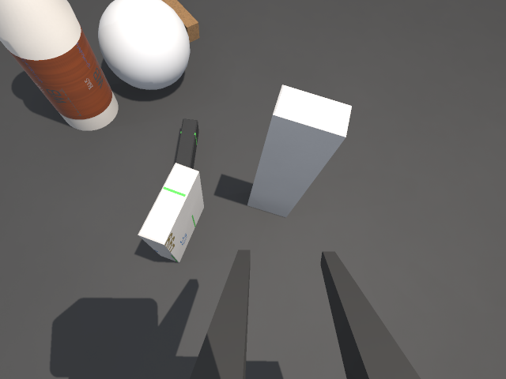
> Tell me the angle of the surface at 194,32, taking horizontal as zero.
~90°
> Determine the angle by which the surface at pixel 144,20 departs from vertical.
~67°
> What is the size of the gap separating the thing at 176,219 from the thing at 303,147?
~32 mm
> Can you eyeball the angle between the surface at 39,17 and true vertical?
~19°
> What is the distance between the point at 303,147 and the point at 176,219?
~74 mm
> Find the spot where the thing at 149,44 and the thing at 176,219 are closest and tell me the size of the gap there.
~89 mm
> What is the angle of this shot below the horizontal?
~67°
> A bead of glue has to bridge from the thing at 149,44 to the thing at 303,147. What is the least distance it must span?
~101 mm
